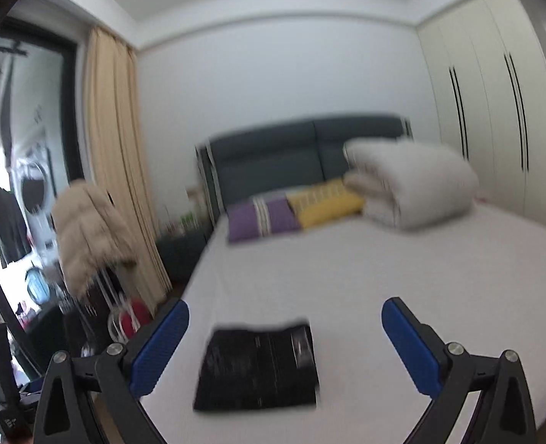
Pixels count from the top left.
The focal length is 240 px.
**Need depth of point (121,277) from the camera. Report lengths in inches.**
47.9 inches

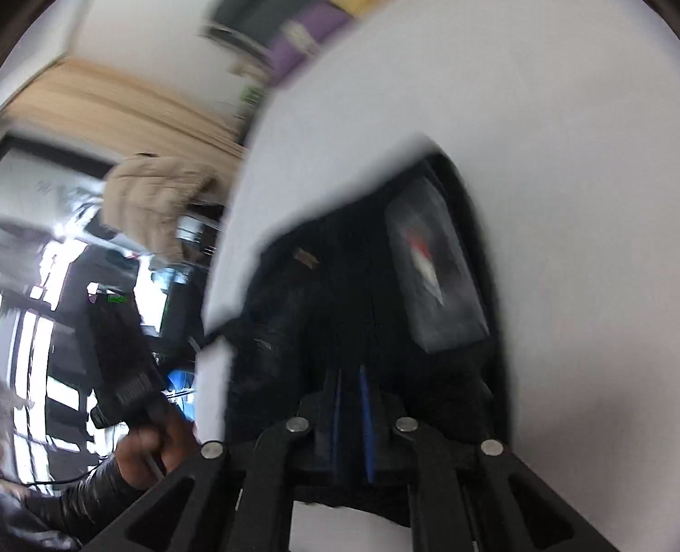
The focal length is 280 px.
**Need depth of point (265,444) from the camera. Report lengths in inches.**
2.6 inches

